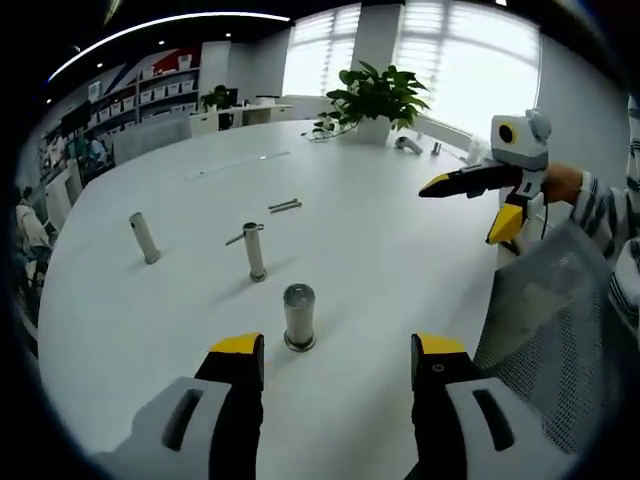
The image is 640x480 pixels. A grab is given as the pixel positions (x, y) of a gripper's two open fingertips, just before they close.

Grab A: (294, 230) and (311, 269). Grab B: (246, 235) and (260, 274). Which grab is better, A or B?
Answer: B

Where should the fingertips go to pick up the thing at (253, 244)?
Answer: [[218, 251], [286, 257]]

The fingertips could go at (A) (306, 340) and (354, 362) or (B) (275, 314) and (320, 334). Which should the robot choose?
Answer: B

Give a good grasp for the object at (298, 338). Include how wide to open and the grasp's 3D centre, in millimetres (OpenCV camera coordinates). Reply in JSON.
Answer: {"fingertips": [[271, 319], [328, 320]], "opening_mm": 41, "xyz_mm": [-24, 54, 143]}

